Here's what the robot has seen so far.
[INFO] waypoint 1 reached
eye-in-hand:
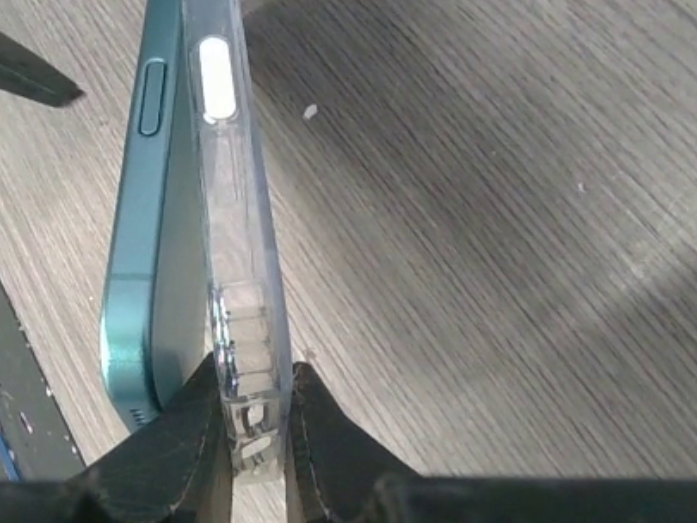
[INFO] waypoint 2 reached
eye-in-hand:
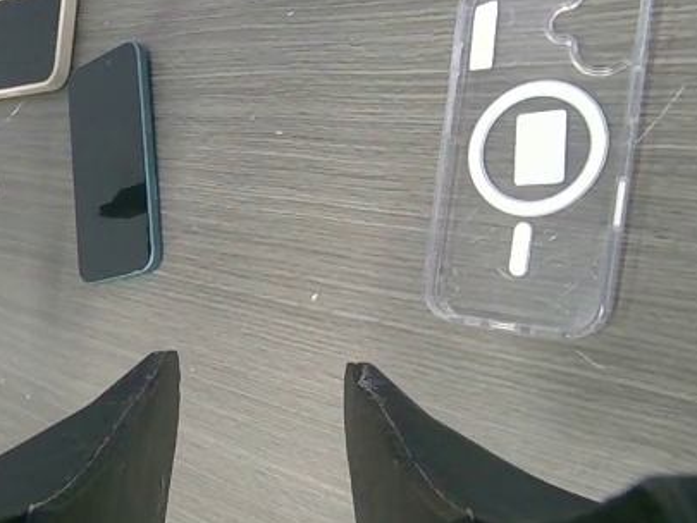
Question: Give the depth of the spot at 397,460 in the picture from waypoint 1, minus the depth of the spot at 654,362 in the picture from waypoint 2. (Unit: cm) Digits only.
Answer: -17.2

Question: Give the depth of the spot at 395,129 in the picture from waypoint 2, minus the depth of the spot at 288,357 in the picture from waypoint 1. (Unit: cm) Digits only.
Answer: 22.3

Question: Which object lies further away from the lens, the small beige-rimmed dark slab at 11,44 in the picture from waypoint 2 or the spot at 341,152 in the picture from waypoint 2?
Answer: small beige-rimmed dark slab at 11,44 in the picture from waypoint 2

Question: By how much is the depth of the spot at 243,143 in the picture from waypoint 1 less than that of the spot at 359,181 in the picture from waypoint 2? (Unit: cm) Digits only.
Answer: 22.5

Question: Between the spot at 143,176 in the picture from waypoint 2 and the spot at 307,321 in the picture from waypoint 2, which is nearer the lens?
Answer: spot at 307,321 in the picture from waypoint 2

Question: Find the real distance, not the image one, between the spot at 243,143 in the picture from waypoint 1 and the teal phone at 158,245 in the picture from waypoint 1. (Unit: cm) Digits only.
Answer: 2.2

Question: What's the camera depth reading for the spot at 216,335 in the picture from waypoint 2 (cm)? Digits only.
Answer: 36.8

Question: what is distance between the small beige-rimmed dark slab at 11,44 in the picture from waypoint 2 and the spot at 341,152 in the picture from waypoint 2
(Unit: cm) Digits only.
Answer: 30.1

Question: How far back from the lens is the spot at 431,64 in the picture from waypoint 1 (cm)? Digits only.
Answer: 18.1

